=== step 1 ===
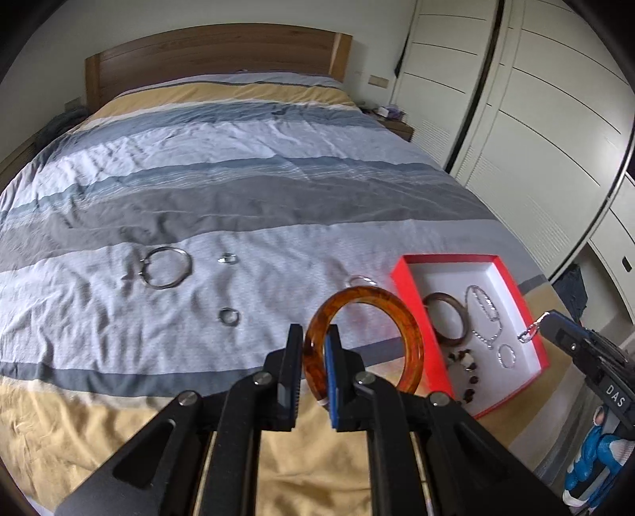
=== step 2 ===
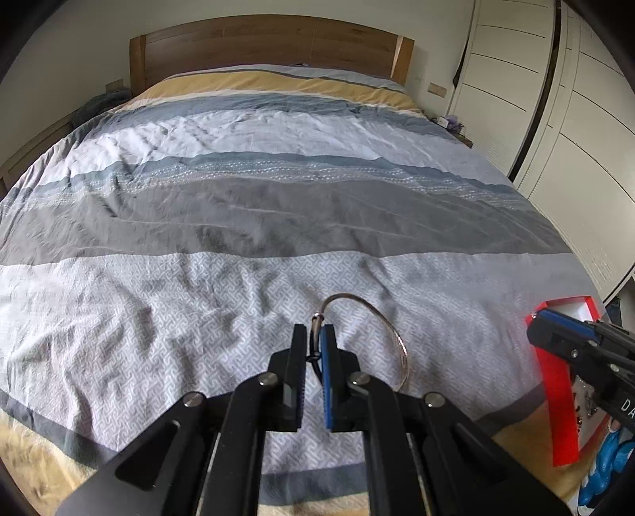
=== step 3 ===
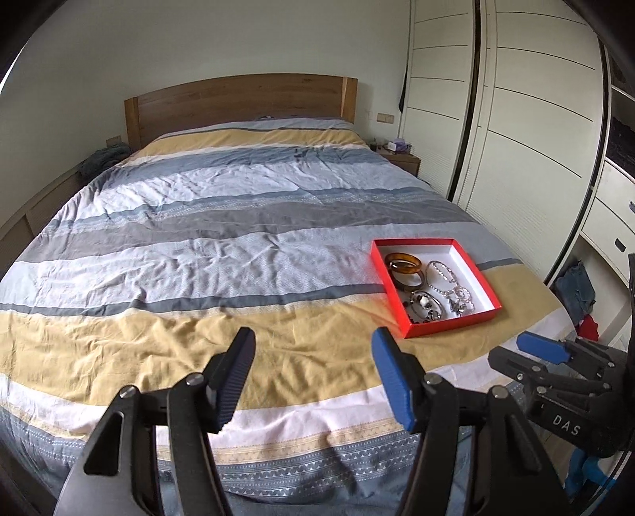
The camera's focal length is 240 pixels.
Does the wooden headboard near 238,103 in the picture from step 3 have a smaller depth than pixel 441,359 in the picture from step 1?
No
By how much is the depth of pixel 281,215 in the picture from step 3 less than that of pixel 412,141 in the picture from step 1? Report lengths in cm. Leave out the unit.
93.9
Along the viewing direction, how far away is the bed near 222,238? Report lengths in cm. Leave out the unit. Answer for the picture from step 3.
50.5
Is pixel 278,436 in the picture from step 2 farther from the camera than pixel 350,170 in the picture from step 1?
No
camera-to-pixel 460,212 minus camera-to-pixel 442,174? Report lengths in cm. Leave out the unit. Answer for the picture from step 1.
-14.9
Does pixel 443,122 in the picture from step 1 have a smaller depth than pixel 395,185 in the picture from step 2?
No
